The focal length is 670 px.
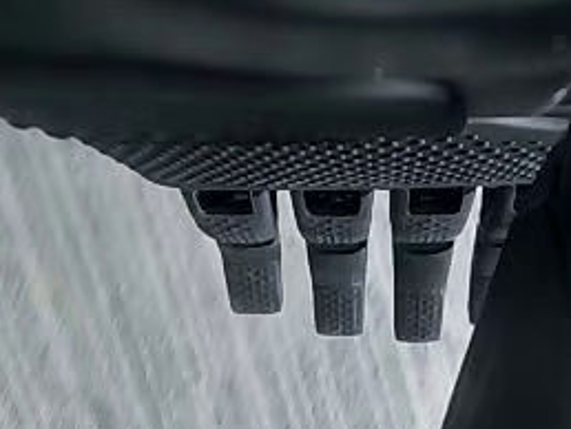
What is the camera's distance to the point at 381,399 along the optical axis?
637mm

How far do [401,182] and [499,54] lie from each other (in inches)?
1.38

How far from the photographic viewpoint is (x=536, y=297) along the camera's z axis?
0.200ft

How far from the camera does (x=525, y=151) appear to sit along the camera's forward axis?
0.08 m

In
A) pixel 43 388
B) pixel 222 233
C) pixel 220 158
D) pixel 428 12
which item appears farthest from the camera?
pixel 43 388

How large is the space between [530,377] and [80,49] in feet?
0.17

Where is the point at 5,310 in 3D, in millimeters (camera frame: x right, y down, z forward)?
(-225, 82, 583)

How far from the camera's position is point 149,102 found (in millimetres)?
73

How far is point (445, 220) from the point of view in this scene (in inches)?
4.81

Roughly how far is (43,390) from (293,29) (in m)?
0.58

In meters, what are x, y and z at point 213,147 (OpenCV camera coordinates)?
(-0.009, -0.008, 0.087)

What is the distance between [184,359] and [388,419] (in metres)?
0.20

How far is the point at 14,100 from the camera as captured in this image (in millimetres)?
76

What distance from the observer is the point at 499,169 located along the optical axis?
8.3cm

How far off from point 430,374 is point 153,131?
615 mm

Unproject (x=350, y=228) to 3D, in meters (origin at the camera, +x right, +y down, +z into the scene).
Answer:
(0.013, 0.003, 0.136)

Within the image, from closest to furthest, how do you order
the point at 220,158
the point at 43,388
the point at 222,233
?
the point at 220,158 < the point at 222,233 < the point at 43,388

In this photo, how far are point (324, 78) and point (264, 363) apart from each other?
22.52 inches

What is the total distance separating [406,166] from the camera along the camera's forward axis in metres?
0.09

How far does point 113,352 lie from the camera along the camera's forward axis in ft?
1.95

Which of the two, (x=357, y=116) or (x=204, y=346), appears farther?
(x=204, y=346)

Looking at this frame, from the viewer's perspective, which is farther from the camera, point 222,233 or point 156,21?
point 222,233

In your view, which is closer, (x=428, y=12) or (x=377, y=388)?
(x=428, y=12)
